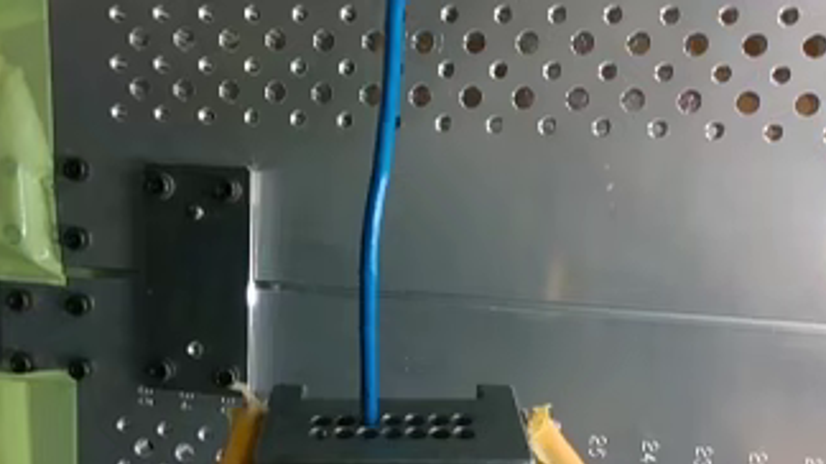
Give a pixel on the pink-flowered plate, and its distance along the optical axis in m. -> The camera can't see the pink-flowered plate from here.
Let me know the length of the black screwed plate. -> 0.096 metres
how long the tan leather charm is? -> I don't see any tan leather charm in this image.
